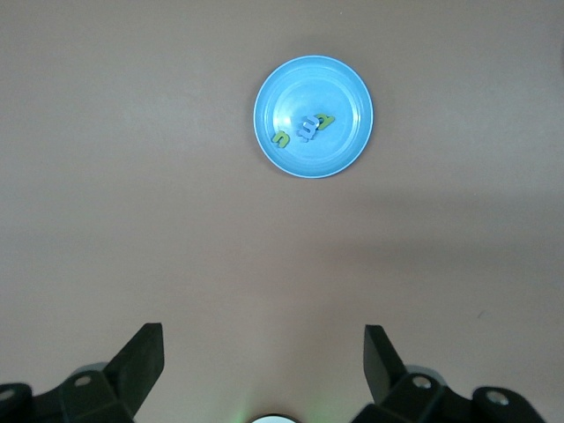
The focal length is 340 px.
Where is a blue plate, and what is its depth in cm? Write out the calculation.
Location: (312, 90)
Opposite edges: (313, 55), (313, 177)
Size in pixels = 177 - 55 = 122 px
Actual size ~ 19.9 cm
Distance from the camera = focal length * actual size / size in pixels = 340 * 19.9 / 122 = 55.5 cm
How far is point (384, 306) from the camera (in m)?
0.65
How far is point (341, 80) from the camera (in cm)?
56.9
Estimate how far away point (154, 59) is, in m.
0.59
